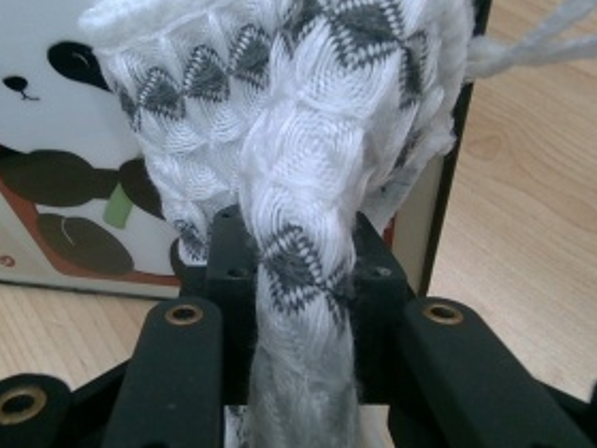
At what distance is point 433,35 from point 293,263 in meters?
0.040

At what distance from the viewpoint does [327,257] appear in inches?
2.77

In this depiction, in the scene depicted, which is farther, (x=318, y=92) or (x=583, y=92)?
(x=583, y=92)

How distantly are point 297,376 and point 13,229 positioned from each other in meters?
0.158

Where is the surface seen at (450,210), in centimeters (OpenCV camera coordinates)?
(6.4, -0.6, 20.6)

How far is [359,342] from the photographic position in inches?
3.14

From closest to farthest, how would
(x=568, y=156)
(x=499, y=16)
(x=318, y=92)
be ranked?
(x=318, y=92) → (x=568, y=156) → (x=499, y=16)

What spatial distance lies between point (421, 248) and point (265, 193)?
0.300 ft

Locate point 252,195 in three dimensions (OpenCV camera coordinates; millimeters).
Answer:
(-8, -5, 75)

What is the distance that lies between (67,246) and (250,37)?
141 millimetres

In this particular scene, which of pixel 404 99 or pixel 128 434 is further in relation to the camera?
pixel 404 99

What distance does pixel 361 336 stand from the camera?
0.261 feet

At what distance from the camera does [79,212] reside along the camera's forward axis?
0.531 feet

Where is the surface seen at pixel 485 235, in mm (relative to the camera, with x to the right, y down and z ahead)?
(76, 5, 200)

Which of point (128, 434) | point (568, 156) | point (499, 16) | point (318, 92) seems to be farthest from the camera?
point (499, 16)

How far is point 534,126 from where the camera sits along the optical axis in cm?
21.3

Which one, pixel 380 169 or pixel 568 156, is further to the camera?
pixel 568 156

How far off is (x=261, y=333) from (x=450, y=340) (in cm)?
2.9

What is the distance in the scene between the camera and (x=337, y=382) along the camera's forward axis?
75 mm

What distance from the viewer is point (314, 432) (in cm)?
7.6

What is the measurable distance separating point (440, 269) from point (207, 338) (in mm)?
150

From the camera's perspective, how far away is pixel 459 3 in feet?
0.233

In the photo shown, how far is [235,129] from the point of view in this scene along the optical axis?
89 millimetres
